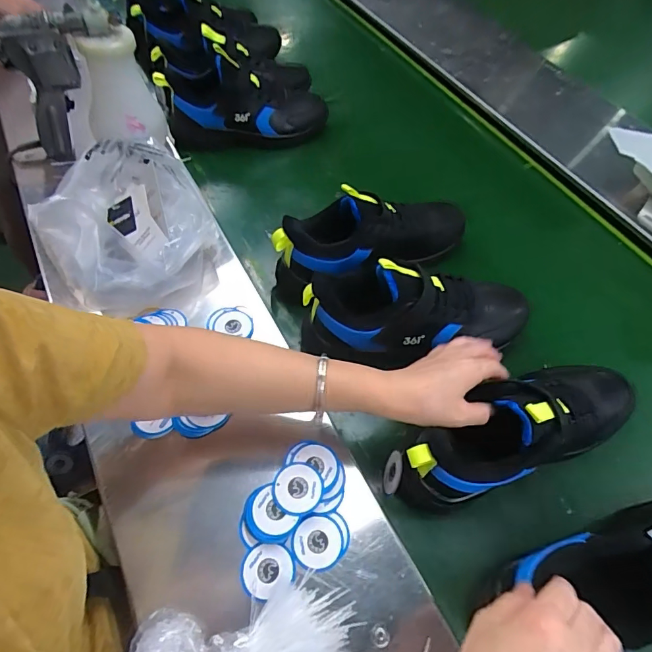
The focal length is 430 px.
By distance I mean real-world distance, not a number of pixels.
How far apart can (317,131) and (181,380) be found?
0.539 m

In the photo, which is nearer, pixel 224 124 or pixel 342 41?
pixel 224 124

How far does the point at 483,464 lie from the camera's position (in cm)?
40.3

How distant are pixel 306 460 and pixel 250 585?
0.119 meters

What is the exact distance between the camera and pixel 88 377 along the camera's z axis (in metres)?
0.293

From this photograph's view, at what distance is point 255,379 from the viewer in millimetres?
396

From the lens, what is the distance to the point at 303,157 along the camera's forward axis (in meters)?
0.767

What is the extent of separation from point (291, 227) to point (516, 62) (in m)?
0.663

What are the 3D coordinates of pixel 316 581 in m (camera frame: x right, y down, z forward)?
(-0.009, 0.233, 0.395)

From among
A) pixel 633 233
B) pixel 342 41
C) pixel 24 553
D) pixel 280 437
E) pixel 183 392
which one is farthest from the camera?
pixel 342 41

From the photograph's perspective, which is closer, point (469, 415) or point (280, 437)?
point (469, 415)

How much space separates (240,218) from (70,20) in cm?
30.8

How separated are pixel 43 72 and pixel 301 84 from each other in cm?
40.5

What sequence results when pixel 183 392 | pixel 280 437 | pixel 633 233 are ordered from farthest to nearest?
pixel 633 233, pixel 280 437, pixel 183 392

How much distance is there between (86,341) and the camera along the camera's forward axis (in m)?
0.291

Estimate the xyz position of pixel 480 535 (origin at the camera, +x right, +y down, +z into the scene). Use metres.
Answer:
(0.163, 0.221, 0.457)

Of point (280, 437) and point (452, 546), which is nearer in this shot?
point (452, 546)

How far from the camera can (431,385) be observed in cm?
39.3

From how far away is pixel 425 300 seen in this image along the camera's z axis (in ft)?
1.599

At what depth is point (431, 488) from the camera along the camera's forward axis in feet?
1.412

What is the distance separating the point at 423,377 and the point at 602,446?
274 mm

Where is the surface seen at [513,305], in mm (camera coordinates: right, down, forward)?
(248, -27, 573)

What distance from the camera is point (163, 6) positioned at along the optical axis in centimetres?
79.0
